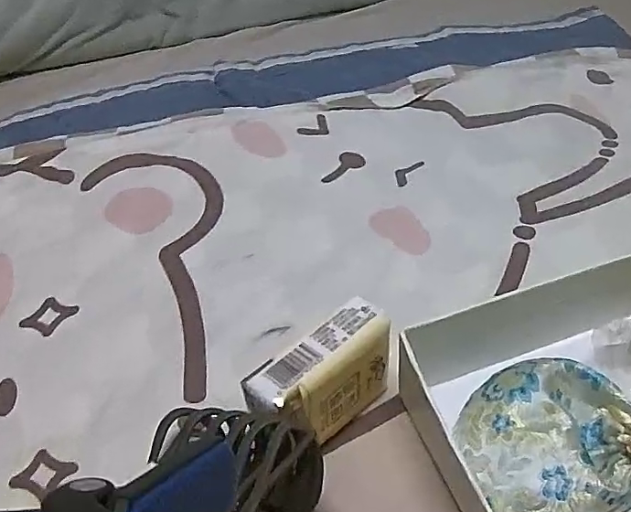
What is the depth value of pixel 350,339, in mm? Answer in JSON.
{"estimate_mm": 305}
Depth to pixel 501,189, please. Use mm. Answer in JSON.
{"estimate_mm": 450}
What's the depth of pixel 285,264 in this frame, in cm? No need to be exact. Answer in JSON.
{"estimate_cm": 40}
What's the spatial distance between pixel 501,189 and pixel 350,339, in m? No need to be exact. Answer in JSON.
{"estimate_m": 0.20}
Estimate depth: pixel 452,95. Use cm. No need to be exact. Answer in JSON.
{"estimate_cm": 52}
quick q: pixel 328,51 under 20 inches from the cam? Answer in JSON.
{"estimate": false}
